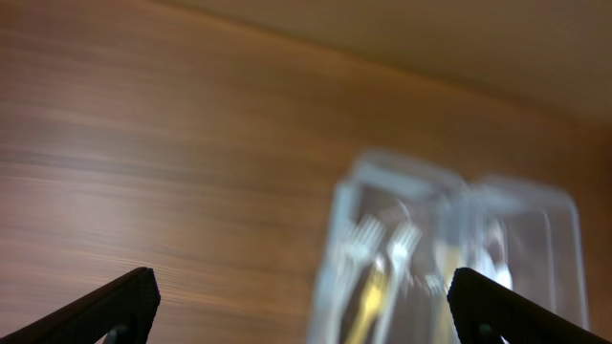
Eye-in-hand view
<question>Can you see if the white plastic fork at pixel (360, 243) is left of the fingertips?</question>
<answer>Nope</answer>
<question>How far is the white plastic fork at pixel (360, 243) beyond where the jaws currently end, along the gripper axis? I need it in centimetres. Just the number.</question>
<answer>25.1</answer>
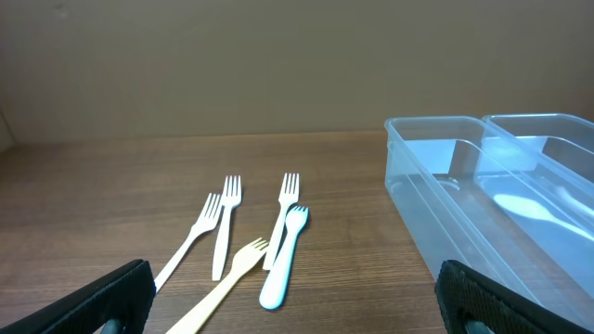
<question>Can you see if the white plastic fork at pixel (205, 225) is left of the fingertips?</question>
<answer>Yep</answer>
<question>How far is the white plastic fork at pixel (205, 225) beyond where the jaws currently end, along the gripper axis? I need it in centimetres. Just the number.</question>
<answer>23.5</answer>
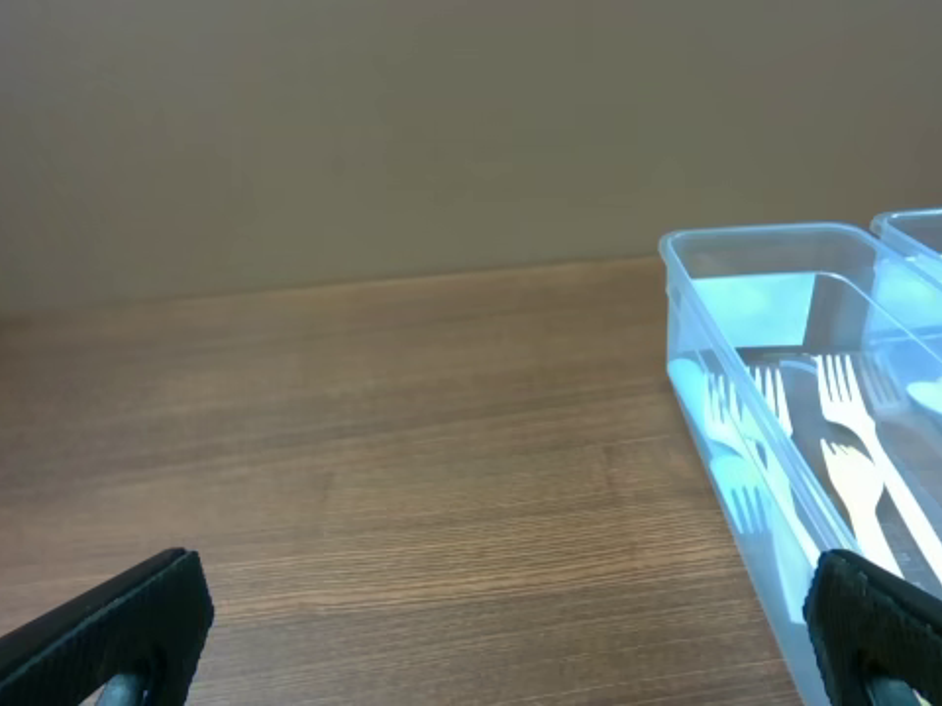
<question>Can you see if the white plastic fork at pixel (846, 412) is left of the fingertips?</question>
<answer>Nope</answer>
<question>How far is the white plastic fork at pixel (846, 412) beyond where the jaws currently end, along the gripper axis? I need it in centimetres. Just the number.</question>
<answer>27.1</answer>
